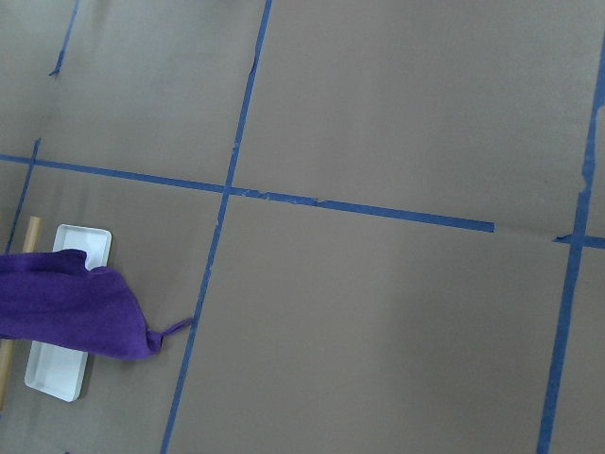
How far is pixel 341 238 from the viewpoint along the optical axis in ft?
1.631

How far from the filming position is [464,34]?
0.482 meters

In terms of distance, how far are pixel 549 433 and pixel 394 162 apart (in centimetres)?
29.9

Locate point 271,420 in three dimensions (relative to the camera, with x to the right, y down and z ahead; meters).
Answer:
(-0.036, 0.220, 0.494)

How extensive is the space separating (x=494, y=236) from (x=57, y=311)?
0.555 m

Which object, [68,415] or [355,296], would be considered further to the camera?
[68,415]

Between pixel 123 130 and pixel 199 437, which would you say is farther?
pixel 123 130

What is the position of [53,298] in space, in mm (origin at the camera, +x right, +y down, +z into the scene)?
(-338, 99, 590)

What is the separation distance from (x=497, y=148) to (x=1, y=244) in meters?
0.776

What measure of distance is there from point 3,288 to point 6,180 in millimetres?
279

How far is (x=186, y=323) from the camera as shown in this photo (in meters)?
0.562

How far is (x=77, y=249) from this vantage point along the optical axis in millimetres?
660

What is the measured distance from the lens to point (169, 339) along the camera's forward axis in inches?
22.38

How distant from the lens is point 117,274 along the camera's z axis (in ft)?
2.017

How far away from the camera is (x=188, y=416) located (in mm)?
537

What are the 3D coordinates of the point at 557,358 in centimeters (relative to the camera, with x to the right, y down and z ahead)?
(23.0, 12.1, 39.5)

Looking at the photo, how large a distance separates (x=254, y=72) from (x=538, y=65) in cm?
34.0

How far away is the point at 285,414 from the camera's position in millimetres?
488

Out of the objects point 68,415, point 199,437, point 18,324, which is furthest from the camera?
point 68,415

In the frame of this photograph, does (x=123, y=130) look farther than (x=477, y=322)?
Yes

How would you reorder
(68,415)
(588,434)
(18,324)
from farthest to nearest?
(68,415) > (18,324) > (588,434)

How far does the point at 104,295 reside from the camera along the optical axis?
60.0cm

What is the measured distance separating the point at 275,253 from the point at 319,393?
0.166 m
